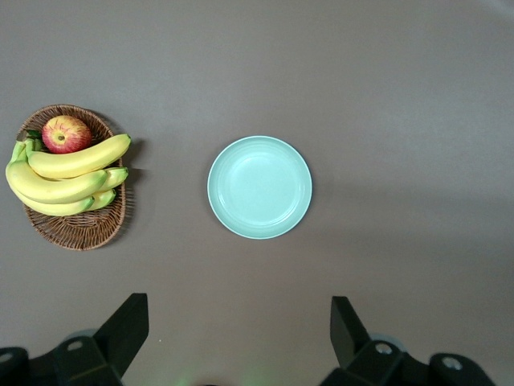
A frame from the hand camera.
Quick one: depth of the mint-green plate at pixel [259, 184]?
Roughly 61 cm.
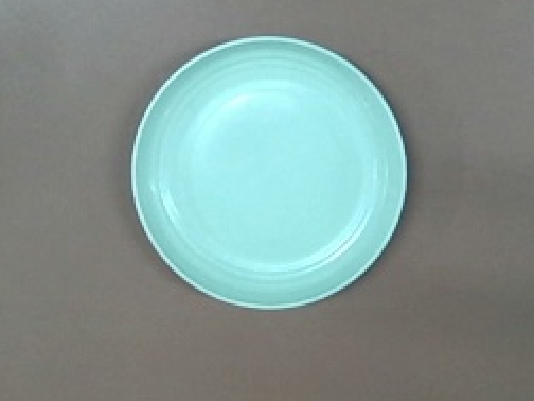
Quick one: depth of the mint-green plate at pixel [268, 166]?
Roughly 61 cm.
